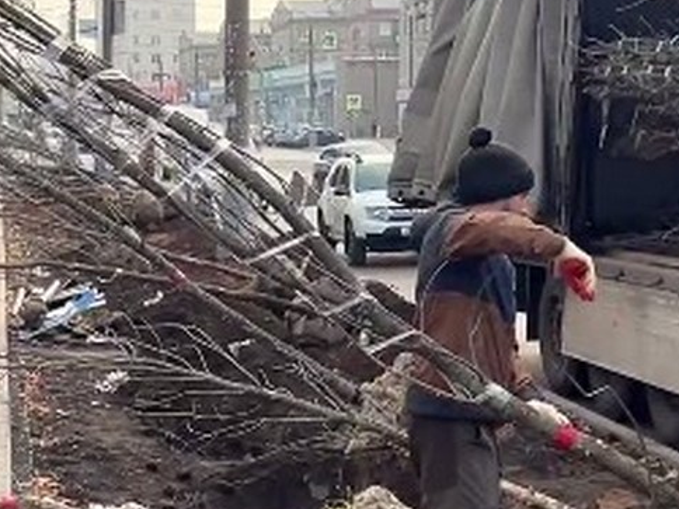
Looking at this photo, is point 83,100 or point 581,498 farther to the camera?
point 581,498

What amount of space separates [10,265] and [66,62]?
2.39ft

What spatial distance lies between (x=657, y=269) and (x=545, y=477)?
6.50ft

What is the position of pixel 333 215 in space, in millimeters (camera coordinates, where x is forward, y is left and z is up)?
(26262, 93, 576)

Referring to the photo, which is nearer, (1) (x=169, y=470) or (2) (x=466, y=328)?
(2) (x=466, y=328)

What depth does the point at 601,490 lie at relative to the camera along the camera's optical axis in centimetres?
841

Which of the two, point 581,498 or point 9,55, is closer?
point 9,55

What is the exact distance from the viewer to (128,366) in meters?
6.39

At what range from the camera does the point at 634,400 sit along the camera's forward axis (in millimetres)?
11519

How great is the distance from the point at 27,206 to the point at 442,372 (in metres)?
1.46

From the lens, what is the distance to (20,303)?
15012mm

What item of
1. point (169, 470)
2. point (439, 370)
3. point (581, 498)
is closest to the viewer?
point (439, 370)

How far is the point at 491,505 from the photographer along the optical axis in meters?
6.08

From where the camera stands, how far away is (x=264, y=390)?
6.11 meters

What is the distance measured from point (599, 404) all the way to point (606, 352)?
0.70 metres

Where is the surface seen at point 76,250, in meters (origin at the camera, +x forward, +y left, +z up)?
(6.06, 0.89, 0.01)

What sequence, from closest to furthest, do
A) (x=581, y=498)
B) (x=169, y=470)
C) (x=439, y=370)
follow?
(x=439, y=370) < (x=581, y=498) < (x=169, y=470)

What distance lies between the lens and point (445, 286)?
19.9ft

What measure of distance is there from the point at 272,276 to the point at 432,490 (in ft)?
2.95

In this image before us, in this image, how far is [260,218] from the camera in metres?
6.17

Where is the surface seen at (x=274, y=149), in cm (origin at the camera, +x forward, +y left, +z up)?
(7821, 285, 460)

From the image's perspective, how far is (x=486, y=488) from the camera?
6.04 metres

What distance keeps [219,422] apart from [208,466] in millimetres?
270
